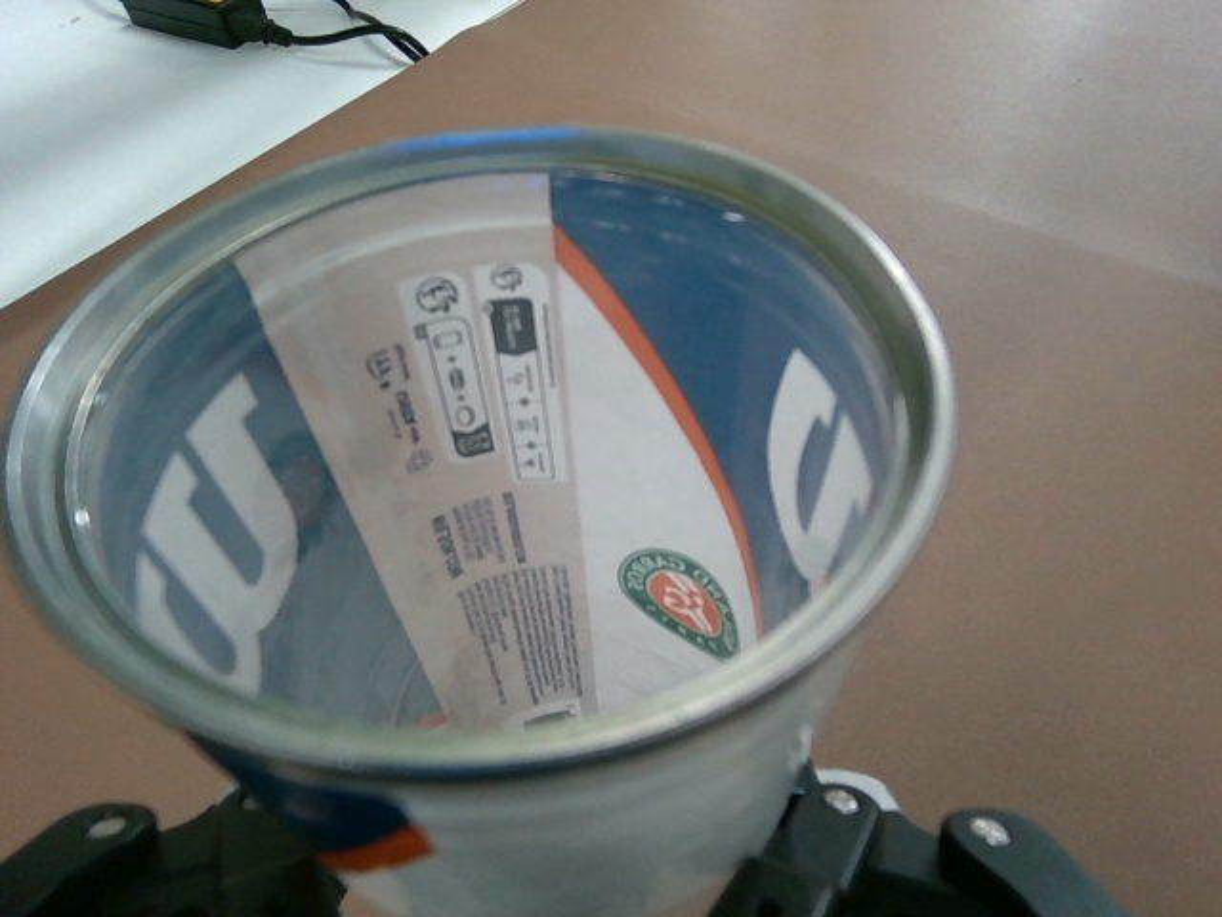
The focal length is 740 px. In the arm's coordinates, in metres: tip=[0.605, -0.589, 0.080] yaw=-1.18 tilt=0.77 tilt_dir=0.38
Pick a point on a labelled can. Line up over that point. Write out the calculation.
Labelled can: pixel (482, 478)
Spot straight below the gripper: (585, 829)
Gap right in the image ≈ -0.017 m
Gap up in the image ≈ 0.045 m
Image right, in the arm's axes = (cos(yaw), sin(yaw)) = (cos(-1.18), sin(-1.18)) = (0.381, -0.925)
Image up, in the arm's axes = (-sin(yaw), cos(yaw)) = (0.925, 0.381)
Move = gap right * image right + gap up * image up = -0.017 * (0.381, -0.925) + 0.045 * (0.925, 0.381) = (0.035, 0.033) m
New position = tip + move = (0.605, -0.589) + (0.035, 0.033) = (0.640, -0.556) m
Length of the move = sqrt(0.035^2 + 0.033^2) = 0.048 m
Lined up already (within 0.02 m)? 0.048 >= 0.02, so no
